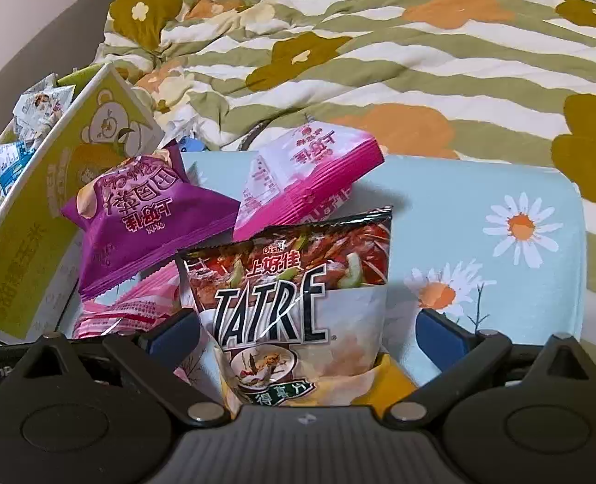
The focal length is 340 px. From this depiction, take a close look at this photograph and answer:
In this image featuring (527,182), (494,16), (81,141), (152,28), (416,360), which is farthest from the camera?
(152,28)

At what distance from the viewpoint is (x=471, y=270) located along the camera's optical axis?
18.5cm

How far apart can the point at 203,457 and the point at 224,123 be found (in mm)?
690

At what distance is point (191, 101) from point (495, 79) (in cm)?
65.4

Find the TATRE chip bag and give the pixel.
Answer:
[295,307]

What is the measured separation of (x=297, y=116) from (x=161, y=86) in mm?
525

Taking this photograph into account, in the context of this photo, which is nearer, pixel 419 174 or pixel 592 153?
pixel 419 174

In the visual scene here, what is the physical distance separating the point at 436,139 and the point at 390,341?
38.7 cm

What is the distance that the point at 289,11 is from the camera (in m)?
0.85

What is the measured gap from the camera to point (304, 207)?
0.19 meters

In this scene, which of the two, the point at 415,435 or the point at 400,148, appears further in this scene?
the point at 400,148

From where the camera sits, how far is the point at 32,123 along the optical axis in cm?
30.3

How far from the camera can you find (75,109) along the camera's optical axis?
25.6 centimetres

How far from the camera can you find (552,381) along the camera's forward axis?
55 mm

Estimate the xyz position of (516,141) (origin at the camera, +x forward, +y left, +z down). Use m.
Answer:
(0.412, -0.317, -0.144)

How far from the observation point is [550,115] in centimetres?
40.4

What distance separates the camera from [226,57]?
32.78 inches

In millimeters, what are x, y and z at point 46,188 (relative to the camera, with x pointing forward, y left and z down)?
(250, 231, -47)
